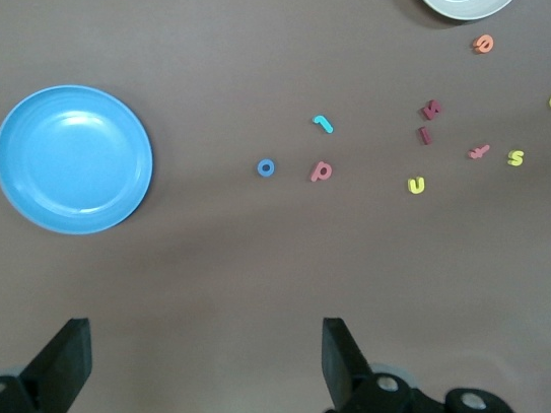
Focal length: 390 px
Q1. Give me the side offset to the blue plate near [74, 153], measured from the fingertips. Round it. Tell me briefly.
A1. 20 centimetres to the left, roughly.

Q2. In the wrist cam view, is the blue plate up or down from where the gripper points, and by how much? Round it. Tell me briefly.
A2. Around 6 centimetres up, I think.

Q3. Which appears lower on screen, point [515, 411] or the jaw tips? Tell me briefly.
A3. In the photo, point [515, 411] appears lower than the jaw tips.

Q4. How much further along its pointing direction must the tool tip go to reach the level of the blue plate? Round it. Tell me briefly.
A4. 37 centimetres or so.

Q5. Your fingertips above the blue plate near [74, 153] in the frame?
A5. No.

